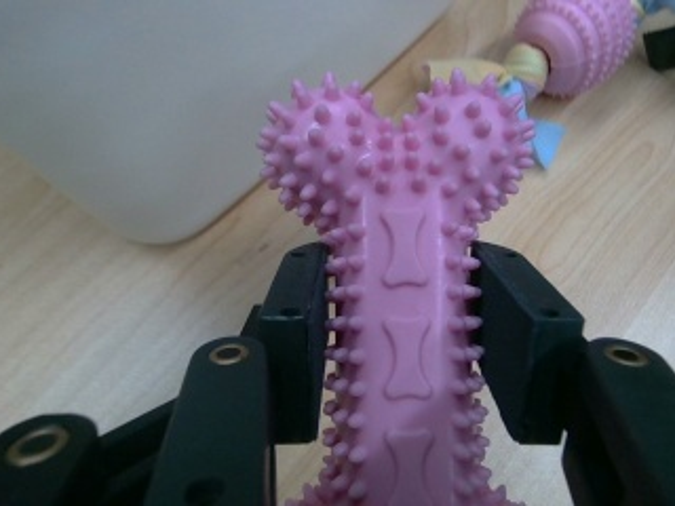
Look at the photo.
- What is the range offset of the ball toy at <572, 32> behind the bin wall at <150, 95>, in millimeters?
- 75 mm
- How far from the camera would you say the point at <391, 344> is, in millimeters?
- 73 mm
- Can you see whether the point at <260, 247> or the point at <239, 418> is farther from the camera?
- The point at <260, 247>
